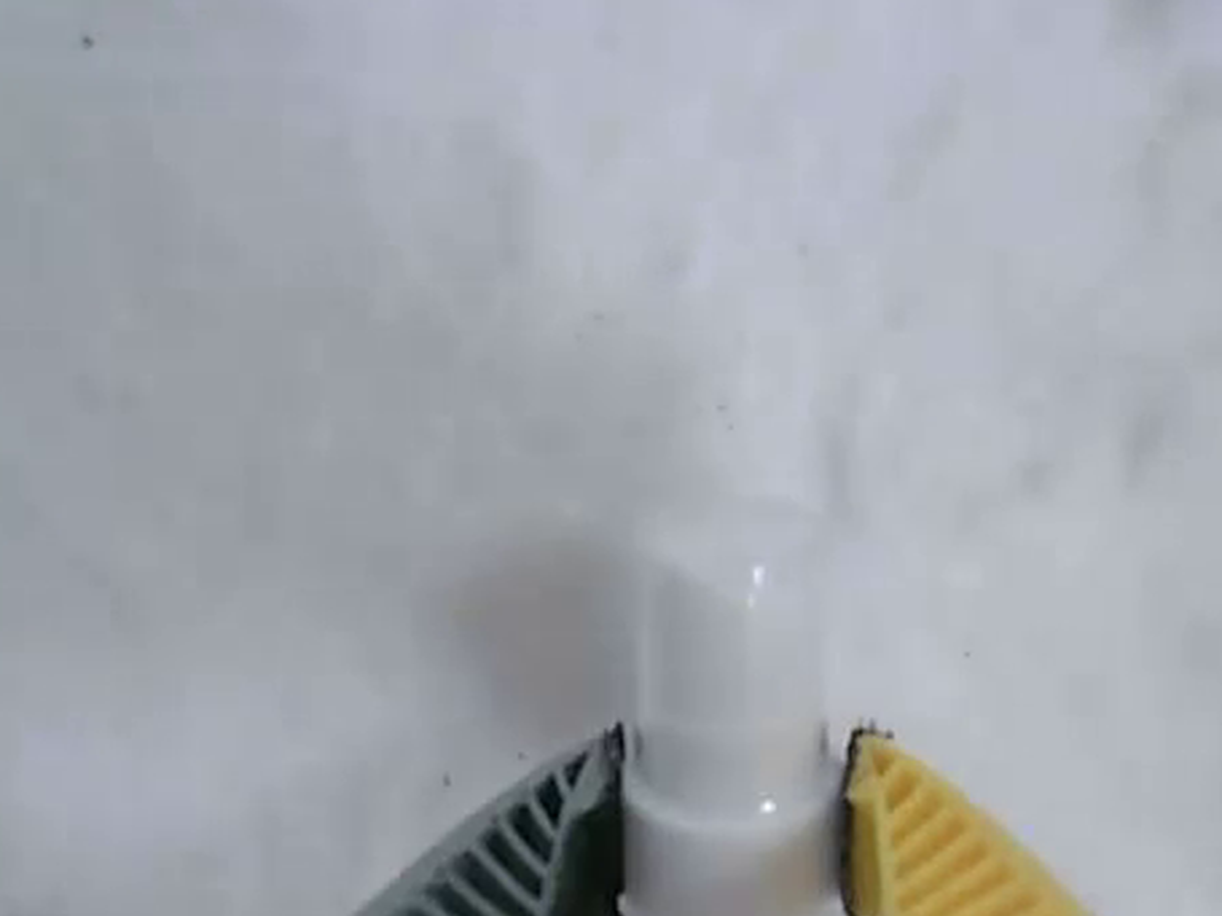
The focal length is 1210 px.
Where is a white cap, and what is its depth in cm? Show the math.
Position in the image: (734, 774)
Opposite edges: (632, 742), (825, 742)
Apparent size = 825 − 632 = 193 px
Real size ≈ 2.0 cm
Depth = focal length × real size / apparent size = 1210 × 2.0 / 193 = 12.5 cm
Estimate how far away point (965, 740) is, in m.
0.147
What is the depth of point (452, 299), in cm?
14.1
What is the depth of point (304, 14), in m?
0.137
